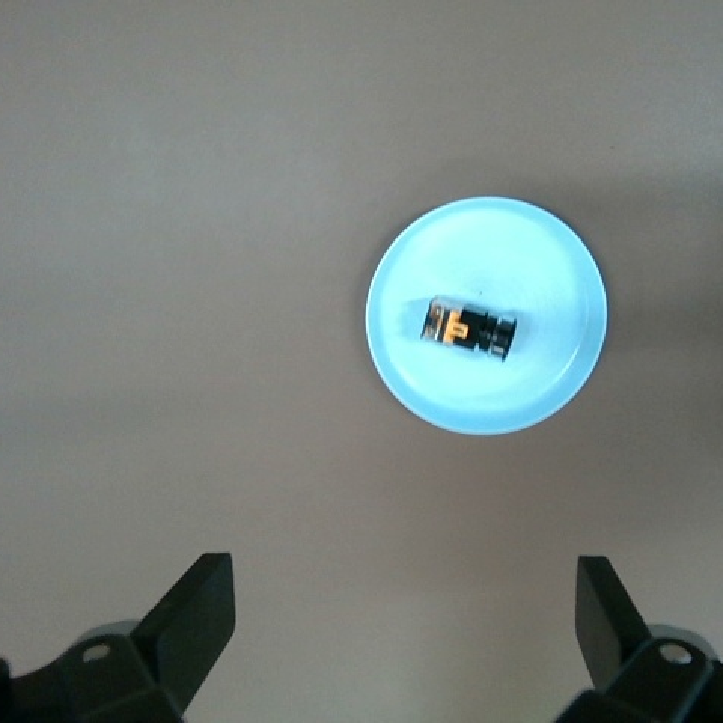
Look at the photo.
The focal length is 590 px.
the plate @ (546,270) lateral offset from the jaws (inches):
3.5 to the right
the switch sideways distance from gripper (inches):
1.1 to the right
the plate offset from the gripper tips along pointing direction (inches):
11.7
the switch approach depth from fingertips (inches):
10.7
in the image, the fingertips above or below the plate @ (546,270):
below
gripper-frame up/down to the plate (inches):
4.4 up
